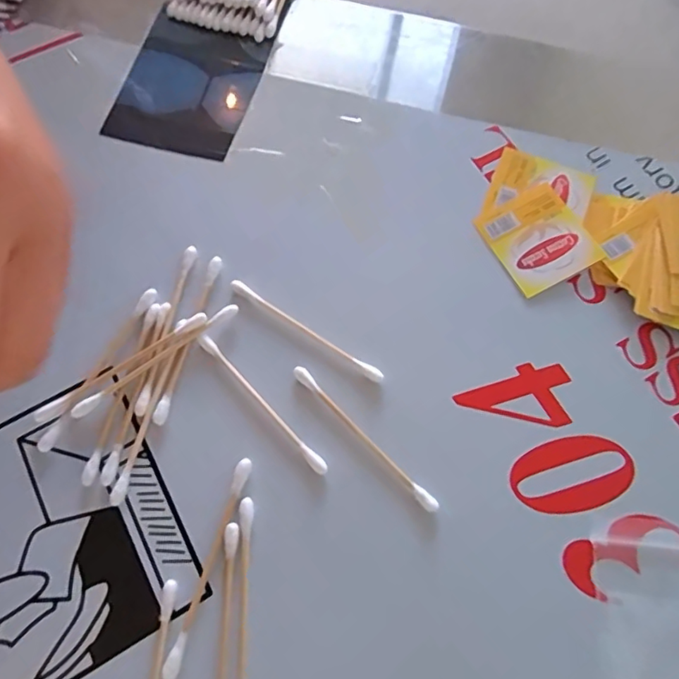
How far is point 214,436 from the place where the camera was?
199 mm

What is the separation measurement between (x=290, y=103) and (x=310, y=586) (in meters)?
0.213

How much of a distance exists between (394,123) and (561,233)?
0.091 meters

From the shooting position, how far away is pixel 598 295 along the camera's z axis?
0.224 m

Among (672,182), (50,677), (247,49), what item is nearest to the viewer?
(50,677)

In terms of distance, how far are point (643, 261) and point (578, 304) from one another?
33mm

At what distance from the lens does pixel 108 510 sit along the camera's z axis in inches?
7.38

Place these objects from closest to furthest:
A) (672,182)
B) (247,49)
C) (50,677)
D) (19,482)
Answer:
1. (50,677)
2. (19,482)
3. (672,182)
4. (247,49)

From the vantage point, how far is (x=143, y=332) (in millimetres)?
209

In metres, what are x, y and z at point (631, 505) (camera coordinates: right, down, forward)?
(0.104, 0.059, 0.193)

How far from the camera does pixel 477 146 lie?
0.818ft

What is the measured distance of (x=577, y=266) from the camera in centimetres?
22.8

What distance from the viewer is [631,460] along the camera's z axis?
0.199m

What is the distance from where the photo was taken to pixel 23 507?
7.37 inches

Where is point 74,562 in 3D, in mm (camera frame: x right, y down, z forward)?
(-91, 76, 181)

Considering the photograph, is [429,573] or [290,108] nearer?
[429,573]

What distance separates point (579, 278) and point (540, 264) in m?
0.018

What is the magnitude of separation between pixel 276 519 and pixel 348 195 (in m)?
0.141

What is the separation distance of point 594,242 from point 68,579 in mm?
239

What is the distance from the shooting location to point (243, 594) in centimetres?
17.7

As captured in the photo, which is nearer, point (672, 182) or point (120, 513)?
point (120, 513)

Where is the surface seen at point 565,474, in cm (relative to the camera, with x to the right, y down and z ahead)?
(8.3, 5.0, 19.7)

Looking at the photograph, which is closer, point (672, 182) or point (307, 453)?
point (307, 453)
